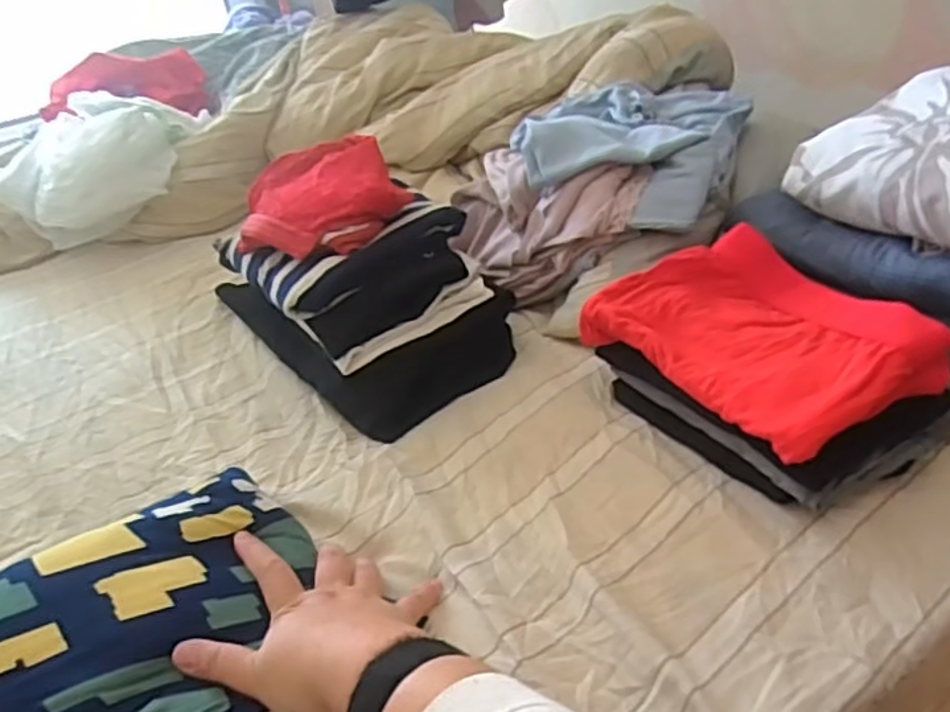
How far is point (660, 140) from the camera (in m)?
0.728
